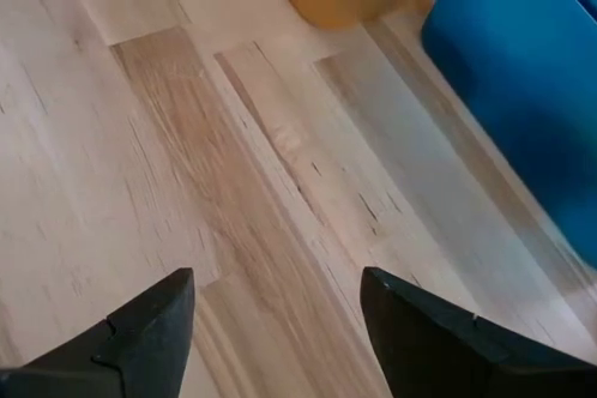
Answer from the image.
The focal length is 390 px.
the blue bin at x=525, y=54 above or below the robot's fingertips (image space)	Above.
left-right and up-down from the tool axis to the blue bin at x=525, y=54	Right 0.12 m; up 0.06 m.
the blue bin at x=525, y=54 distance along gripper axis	0.10 m.
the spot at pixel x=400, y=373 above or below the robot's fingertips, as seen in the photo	Below.
